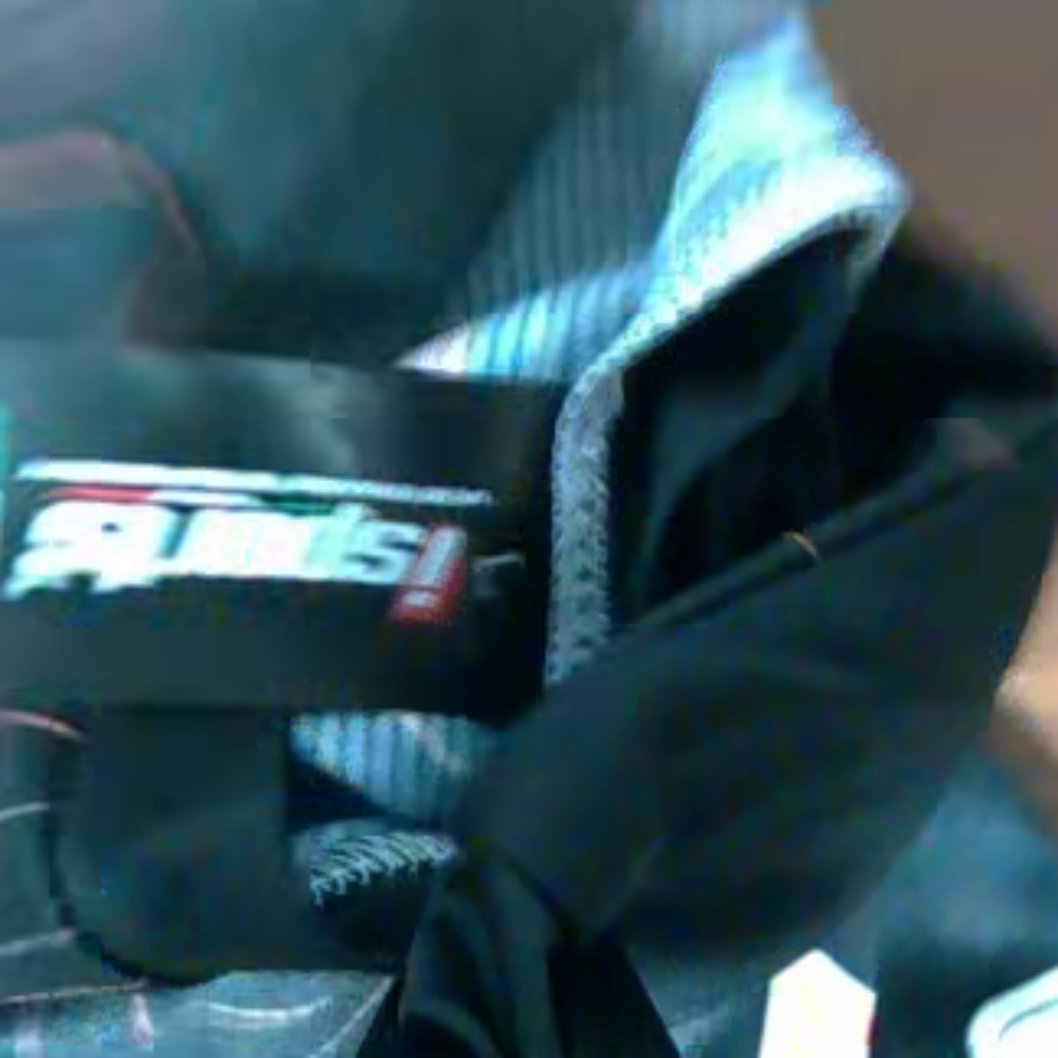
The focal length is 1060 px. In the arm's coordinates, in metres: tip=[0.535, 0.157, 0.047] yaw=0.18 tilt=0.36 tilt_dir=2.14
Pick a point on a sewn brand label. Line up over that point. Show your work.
Sewn brand label: pixel (243, 537)
Where the gripper would land: (564, 797)
Error right in the image ≈ -0.040 m
Error up in the image ≈ 0.037 m
Image right, in the arm's axes = (cos(yaw), sin(yaw)) = (cos(0.18), sin(0.18)) = (0.984, 0.179)
Image up, in the arm's axes = (-sin(yaw), cos(yaw)) = (-0.179, 0.984)
Move = error right * image right + error up * image up = -0.040 * (0.984, 0.179) + 0.037 * (-0.179, 0.984) = (-0.046, 0.029) m
Goal = tip + move = (0.535, 0.157) + (-0.046, 0.029) = (0.489, 0.186) m
Distance to move = sqrt((-0.046)^2 + 0.029^2) = 0.054 m
Already lined up (within 0.02 m)? 0.054 >= 0.02, so no
